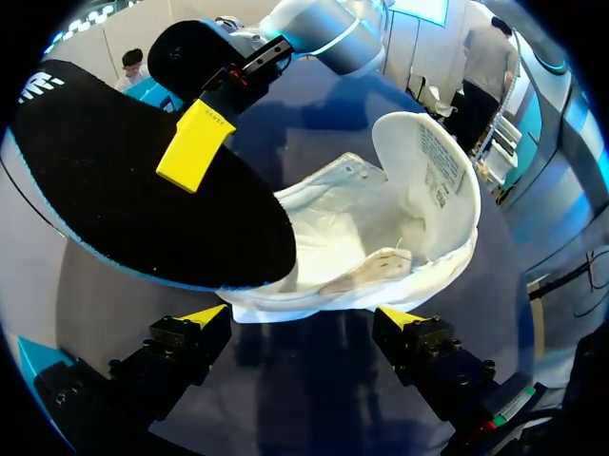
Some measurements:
(1) The spot at pixel column 349, row 288 or the tongue located at column 428, row 171: which one is farther away from the camera?
Solution: The spot at pixel column 349, row 288.
(2) Compute the depth of the spot at pixel column 278, row 318 in camera coordinates. (Unit: cm)
Solution: 18.0 cm.
(3) So how far away from us is the spot at pixel column 374, row 109 in this picture? (Unit: cm)
Solution: 38.4 cm.
(4) Which lies at a shorter distance from the camera: the spot at pixel column 392, row 252 or the spot at pixel column 410, row 286?
Solution: The spot at pixel column 392, row 252.
(5) Who's closer to the camera, the spot at pixel column 203, row 314 or the spot at pixel column 313, row 292?
Solution: The spot at pixel column 203, row 314.
(6) Estimate how far the tongue located at column 428, row 171 lies from the spot at pixel column 278, row 318 in the physical scene. (Unit: cm)
Solution: 17.2 cm.
(7) The spot at pixel column 374, row 109 is how far from the spot at pixel column 349, row 288? (Unit: cm)
Solution: 44.3 cm.
(8) Estimate, in the real 3D scene, the distance from the spot at pixel column 410, row 286 to the spot at pixel column 203, row 314. (Unit: cm)
Solution: 15.1 cm.
